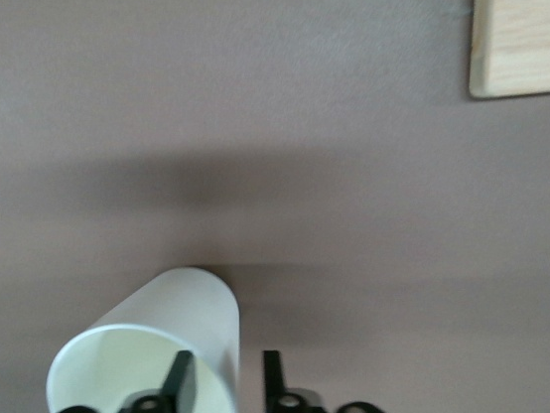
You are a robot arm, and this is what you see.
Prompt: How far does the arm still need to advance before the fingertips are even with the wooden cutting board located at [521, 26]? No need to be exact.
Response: 11 mm

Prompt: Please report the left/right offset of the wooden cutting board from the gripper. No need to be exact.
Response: Right: 123 mm

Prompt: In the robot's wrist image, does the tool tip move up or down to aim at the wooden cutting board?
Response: Up

